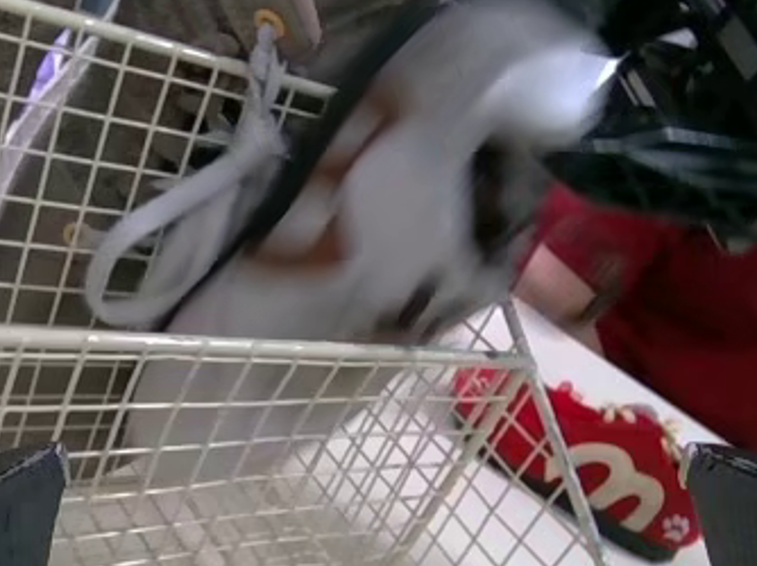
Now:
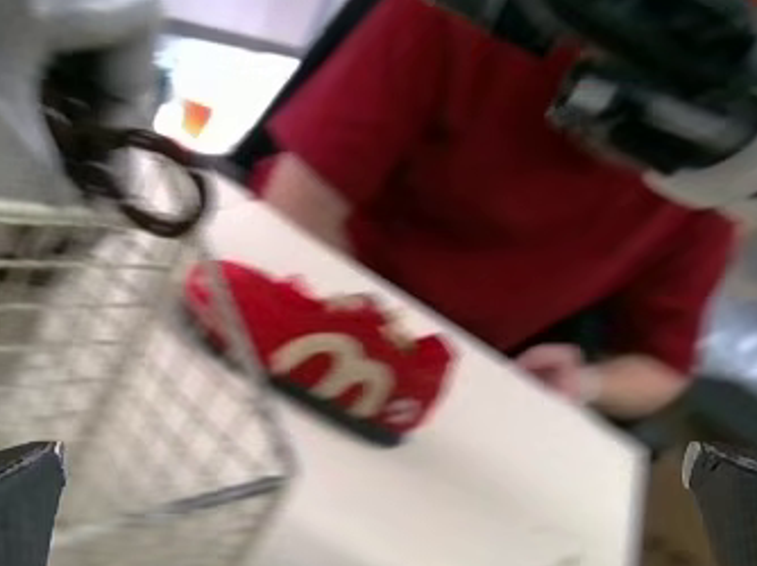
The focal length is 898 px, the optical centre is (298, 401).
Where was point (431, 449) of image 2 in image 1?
out of view
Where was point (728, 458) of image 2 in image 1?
on the gripper
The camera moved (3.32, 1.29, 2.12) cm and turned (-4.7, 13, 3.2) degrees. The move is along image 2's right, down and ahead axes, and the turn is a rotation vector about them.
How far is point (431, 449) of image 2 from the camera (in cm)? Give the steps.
Same point in image 1: out of view, so can't triangulate
Depth ≈ 53.8 cm
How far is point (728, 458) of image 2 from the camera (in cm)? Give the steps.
Same point in image 1: it moves with the camera, so can't triangulate
Depth ≈ 9.8 cm
